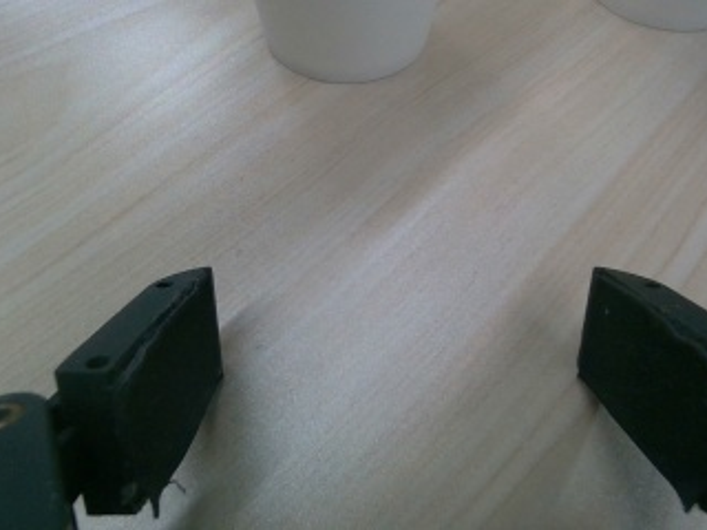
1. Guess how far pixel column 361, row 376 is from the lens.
11.2cm
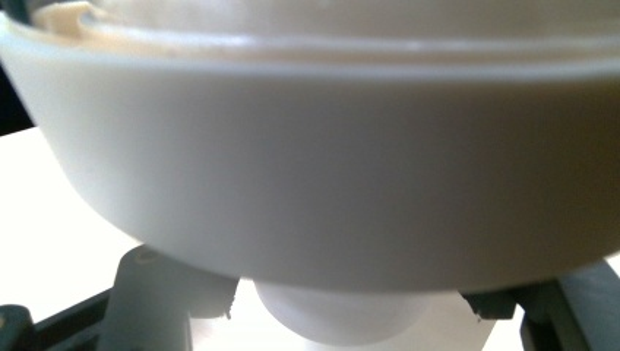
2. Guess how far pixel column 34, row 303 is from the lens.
22.4cm
